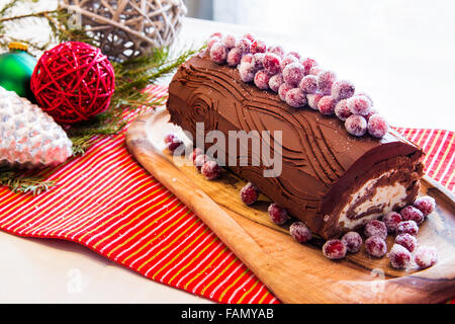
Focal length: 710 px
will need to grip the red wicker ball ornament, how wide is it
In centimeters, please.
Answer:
approximately 8.0 cm
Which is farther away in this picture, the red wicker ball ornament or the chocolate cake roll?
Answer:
the red wicker ball ornament
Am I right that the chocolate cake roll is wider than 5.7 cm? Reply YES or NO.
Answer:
YES
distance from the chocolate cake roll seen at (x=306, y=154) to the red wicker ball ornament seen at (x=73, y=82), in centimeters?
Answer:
approximately 24.0 cm
